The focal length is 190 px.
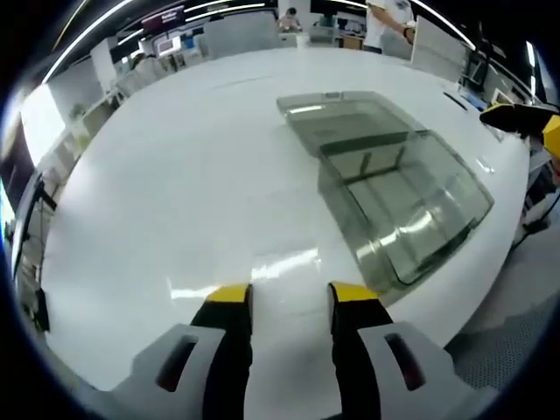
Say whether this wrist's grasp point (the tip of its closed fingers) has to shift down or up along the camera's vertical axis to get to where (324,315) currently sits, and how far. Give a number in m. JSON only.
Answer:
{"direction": "down", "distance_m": 0.028}

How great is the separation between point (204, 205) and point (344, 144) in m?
0.14

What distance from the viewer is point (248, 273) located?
0.13 meters

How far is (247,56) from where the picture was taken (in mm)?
649

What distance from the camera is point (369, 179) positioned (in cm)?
17.9

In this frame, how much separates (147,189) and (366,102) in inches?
12.91

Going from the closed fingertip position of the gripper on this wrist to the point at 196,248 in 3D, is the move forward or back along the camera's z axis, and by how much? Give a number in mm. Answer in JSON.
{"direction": "forward", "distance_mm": 20}

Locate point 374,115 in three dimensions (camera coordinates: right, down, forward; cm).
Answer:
(11.3, -11.5, 20.6)

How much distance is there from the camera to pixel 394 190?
0.561ft

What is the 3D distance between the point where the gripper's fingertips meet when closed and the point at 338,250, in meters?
0.05

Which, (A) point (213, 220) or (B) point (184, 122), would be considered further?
(B) point (184, 122)

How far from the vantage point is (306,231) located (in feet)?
0.49

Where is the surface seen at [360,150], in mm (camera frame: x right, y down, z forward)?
(66, -49, 156)

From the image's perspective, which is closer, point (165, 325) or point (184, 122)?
point (165, 325)

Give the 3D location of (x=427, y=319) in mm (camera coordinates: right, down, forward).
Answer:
(114, 95, 96)

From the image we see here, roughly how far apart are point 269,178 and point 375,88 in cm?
37.6

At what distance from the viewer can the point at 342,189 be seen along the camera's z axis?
4.69 inches

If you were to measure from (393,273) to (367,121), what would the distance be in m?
0.18

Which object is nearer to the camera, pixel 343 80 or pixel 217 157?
pixel 217 157

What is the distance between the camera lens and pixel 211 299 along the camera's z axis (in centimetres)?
8.0

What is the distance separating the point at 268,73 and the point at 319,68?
0.15 meters

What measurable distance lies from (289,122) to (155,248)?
191 mm

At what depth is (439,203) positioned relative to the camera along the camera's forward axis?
0.520 feet

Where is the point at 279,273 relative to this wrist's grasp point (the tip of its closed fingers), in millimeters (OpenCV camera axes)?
(-4, 2, 8)

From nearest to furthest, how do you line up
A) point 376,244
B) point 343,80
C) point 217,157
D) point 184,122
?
point 376,244 < point 217,157 < point 184,122 < point 343,80

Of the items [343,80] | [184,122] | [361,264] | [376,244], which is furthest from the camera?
[343,80]

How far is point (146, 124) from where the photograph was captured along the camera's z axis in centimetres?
30.9
